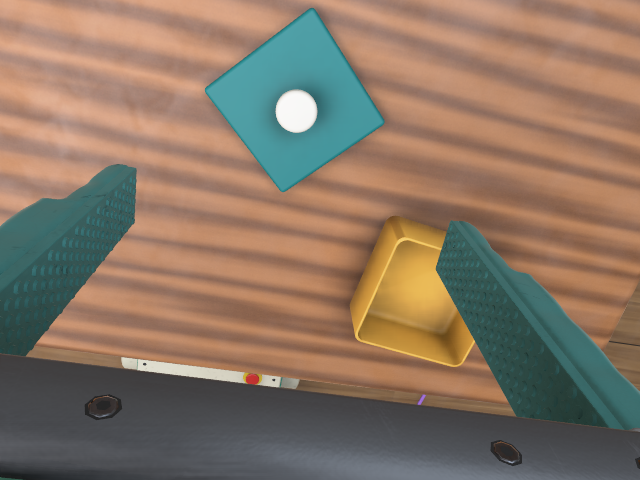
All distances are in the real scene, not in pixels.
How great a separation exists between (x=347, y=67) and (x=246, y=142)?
114 millimetres

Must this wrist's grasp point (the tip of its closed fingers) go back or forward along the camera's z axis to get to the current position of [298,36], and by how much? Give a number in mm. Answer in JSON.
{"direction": "forward", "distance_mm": 219}

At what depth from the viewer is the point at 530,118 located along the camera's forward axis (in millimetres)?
472

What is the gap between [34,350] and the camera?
1439 mm

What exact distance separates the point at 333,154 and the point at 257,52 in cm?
11.3

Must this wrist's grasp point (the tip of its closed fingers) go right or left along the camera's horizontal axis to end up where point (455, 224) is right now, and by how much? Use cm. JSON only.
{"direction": "right", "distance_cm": 6.7}

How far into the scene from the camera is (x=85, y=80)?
17.39 inches

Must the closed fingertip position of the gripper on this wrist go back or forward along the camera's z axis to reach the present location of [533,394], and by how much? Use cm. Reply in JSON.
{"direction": "back", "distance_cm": 7.8}

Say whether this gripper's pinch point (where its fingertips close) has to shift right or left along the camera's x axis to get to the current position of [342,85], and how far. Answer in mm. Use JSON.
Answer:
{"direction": "right", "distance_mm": 31}

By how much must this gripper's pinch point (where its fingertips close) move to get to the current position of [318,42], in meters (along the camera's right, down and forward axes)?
(0.009, -0.163, 0.222)

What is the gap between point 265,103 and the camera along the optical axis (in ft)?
1.472

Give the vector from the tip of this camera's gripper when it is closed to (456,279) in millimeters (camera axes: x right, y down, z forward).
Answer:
(64, 23, -14)

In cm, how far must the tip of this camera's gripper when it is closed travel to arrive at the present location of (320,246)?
31.0

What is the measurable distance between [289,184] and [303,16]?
0.488ft

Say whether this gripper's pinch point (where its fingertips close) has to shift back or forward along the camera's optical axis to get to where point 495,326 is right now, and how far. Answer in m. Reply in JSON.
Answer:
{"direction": "back", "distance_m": 0.051}

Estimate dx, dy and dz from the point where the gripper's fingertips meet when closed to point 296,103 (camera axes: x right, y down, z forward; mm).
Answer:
(-9, -108, 215)

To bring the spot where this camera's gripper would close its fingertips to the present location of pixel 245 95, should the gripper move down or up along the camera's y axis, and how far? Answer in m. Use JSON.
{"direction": "up", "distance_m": 0.121}

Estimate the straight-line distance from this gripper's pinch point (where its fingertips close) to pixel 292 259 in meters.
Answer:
0.316

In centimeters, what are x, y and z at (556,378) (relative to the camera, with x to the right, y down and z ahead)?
(5.8, 3.4, 12.3)

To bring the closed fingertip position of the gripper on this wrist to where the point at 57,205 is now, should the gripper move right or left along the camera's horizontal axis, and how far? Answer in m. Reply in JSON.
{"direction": "left", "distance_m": 0.068}
